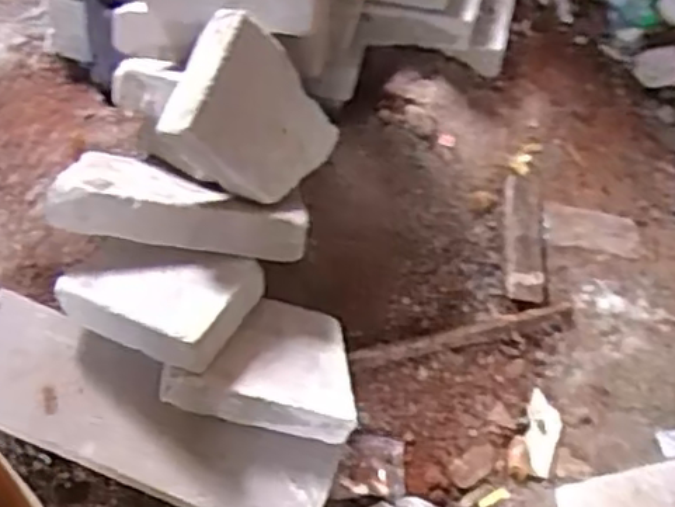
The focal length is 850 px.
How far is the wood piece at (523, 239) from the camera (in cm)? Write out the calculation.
Edges: (519, 174), (526, 304)
Physical span: about 24.1 cm
Apparent span = sqrt((526 - 519)^2 + (304 - 174)^2) = 130 px
Depth = focal length * physical span / apparent span = 850 * 24.1 / 130 = 157.6 cm
